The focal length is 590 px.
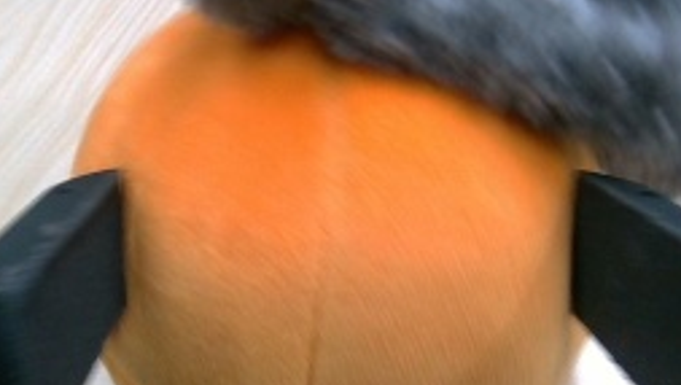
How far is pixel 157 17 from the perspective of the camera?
0.325 m

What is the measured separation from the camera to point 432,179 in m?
0.081

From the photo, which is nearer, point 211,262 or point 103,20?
point 211,262

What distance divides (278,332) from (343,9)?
0.045 m

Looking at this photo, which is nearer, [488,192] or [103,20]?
[488,192]

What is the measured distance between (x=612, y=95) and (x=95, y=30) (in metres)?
0.299

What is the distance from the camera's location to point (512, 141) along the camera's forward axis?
0.088 metres

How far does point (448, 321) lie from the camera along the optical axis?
80 mm

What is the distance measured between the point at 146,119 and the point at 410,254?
4.7 cm

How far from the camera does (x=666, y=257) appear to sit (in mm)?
77

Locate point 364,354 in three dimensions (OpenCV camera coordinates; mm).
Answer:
(3, 21, 79)

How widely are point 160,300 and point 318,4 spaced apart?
0.048m

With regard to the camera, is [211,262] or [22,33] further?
[22,33]

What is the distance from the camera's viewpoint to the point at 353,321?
0.257ft

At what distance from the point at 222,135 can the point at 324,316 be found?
0.030 m

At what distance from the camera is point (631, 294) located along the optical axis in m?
0.085

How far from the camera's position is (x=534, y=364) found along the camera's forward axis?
89mm

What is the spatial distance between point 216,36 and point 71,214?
0.124ft

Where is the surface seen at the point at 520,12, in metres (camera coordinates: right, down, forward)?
(0.029, -0.029, 0.095)

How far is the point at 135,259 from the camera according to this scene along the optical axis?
8.7cm

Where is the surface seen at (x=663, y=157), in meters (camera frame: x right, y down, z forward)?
(0.050, -0.006, 0.094)
